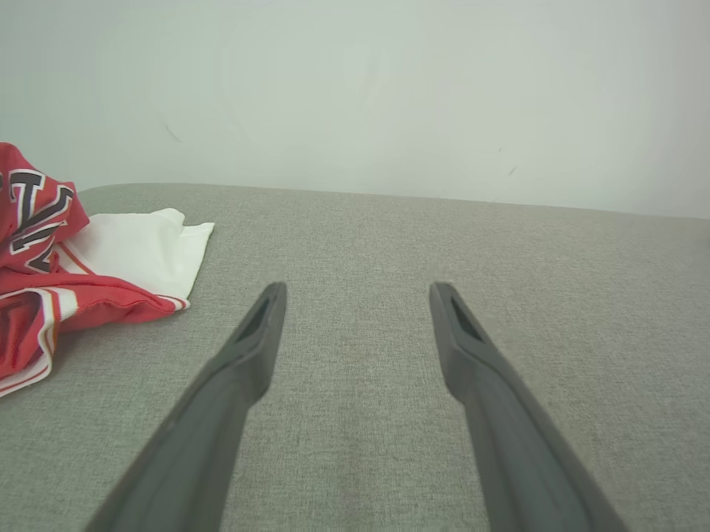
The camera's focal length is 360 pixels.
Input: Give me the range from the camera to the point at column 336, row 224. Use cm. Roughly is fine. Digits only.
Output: 36
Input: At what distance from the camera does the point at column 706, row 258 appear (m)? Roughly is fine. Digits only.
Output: 0.39
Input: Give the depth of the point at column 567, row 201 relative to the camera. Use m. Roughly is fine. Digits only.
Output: 0.65
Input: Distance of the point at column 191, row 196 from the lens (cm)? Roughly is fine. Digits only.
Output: 40
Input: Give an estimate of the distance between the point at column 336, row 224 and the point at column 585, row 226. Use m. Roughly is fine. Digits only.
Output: 0.30
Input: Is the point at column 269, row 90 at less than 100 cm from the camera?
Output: yes
